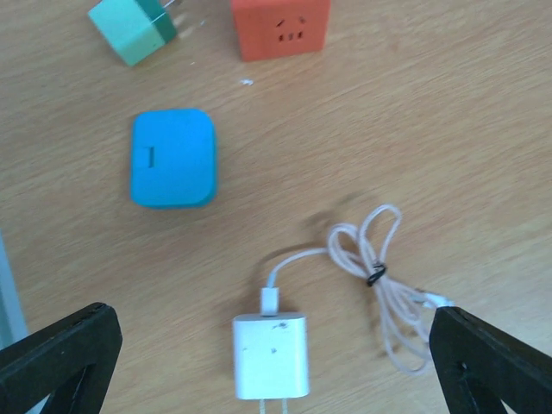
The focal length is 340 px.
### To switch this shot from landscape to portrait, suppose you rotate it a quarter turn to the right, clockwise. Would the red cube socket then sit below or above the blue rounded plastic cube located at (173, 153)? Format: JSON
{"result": "below"}

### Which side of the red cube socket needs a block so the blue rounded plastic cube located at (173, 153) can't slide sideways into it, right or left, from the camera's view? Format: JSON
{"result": "left"}

